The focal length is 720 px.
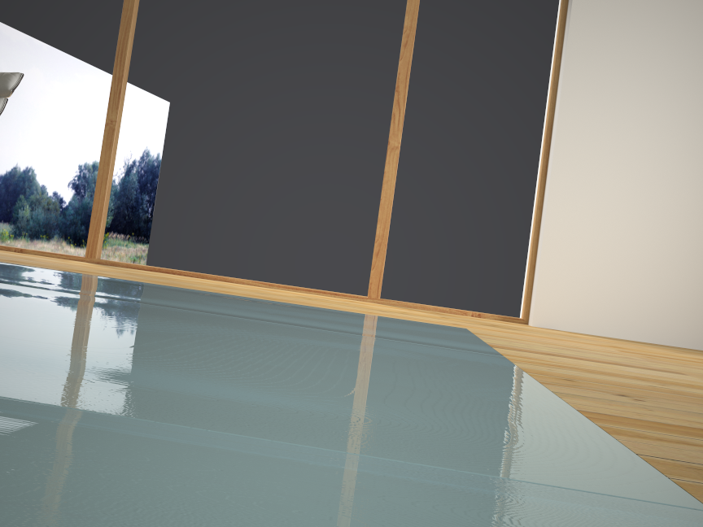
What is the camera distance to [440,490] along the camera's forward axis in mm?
731

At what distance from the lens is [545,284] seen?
14.5 feet

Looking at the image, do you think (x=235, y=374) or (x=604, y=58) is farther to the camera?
(x=604, y=58)

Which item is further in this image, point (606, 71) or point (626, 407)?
point (606, 71)

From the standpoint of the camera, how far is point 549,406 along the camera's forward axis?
4.52 ft

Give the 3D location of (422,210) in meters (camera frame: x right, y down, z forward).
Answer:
(0.45, -0.34, 4.62)

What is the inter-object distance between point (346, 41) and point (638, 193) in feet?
6.75

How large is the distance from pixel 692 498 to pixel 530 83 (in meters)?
4.07

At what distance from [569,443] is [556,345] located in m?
2.09

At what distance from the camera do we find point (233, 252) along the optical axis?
4.68 m

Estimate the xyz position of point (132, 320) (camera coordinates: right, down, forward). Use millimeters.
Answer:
(-550, 144, 1798)

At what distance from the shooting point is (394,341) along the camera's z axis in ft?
7.33

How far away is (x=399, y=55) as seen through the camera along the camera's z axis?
4634mm

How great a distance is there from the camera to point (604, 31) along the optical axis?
4.42 meters

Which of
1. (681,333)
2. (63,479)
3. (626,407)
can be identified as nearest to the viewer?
(63,479)

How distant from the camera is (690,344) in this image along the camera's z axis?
4373 millimetres

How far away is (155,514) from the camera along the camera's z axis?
56cm

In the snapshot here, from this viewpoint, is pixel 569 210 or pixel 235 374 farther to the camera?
pixel 569 210

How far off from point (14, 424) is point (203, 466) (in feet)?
0.70

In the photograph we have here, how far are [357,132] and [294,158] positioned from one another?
1.44ft

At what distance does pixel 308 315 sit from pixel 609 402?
1453 mm

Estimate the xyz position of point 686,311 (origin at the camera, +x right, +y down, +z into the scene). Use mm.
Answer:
(1990, 285, 4376)

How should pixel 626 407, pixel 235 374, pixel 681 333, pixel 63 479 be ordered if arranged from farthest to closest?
pixel 681 333
pixel 626 407
pixel 235 374
pixel 63 479
